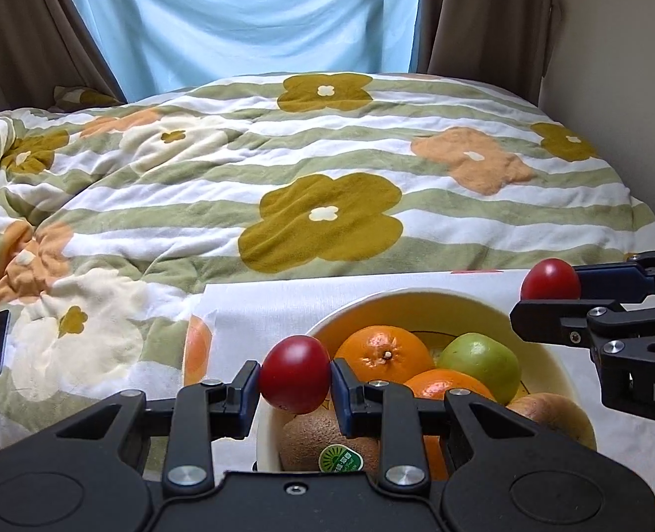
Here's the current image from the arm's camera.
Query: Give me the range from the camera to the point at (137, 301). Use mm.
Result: 504 millimetres or so.
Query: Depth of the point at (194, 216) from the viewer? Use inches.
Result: It's 25.2 inches away.
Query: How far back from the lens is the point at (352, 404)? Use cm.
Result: 11.1 centimetres from the camera.
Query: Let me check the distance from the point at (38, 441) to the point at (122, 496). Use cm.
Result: My estimate is 2.9 centimetres.
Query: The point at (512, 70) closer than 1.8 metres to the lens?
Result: Yes.
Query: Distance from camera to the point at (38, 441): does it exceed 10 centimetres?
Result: No.
